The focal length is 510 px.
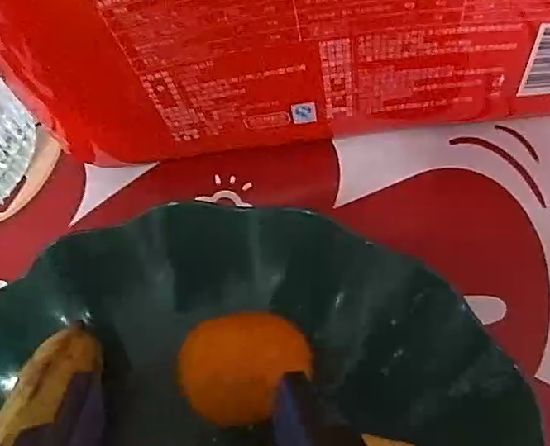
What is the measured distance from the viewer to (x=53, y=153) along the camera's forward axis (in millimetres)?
234

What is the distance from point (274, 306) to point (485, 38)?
0.118 m

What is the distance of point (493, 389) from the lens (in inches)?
5.47

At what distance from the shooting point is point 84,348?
15.8cm

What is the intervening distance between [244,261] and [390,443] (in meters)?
0.078

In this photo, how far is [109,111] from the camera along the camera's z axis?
0.174 m

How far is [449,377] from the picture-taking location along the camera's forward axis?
14.6 cm

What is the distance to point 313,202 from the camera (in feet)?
0.661

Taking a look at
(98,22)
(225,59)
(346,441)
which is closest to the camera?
(346,441)

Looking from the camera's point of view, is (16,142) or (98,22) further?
(16,142)

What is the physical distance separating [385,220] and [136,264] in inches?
3.77

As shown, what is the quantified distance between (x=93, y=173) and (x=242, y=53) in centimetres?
10.6

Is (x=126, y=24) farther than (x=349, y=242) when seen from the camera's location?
No

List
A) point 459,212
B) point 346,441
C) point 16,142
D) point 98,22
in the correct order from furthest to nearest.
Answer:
point 16,142, point 459,212, point 98,22, point 346,441

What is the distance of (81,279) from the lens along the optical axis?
0.573 ft

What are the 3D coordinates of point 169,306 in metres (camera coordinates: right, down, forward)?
(-0.037, 0.029, 0.173)

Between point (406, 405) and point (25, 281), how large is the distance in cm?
14.4

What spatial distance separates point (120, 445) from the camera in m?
0.159

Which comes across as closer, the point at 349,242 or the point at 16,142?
the point at 349,242

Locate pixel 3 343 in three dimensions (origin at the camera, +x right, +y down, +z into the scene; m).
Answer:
(-0.102, 0.046, 0.168)

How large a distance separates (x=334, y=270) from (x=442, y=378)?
49 mm

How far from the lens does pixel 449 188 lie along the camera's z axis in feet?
0.644

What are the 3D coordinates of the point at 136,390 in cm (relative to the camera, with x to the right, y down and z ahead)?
(-4.8, 5.9, 16.7)
